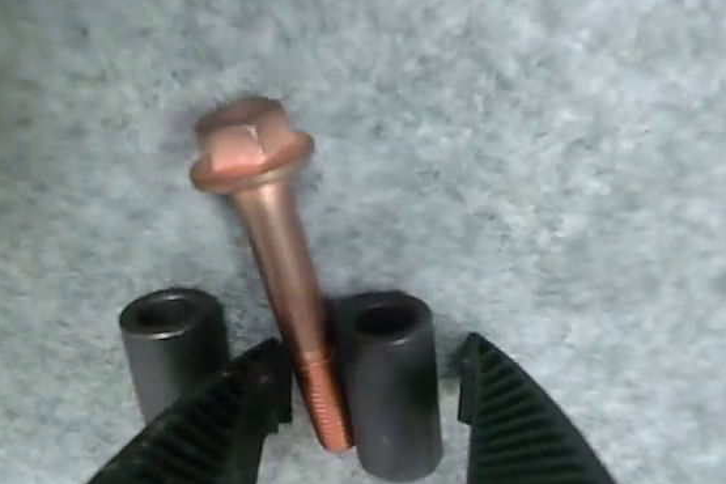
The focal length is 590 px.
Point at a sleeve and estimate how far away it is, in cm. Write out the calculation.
Position in the image: (390, 383)
Endpoints: (376, 292), (400, 482)
Size in the image = sqrt((400 - 376)**2 + (482 - 292)**2) = 192 px
Physical size ~ 4.0 cm
Depth = focal length * physical size / size in the image = 590 * 4.0 / 192 = 12.3 cm
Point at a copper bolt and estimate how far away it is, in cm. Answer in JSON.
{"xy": [285, 254], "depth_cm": 10.8}
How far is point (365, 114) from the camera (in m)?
0.107
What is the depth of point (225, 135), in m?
0.095
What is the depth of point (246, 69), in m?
0.103
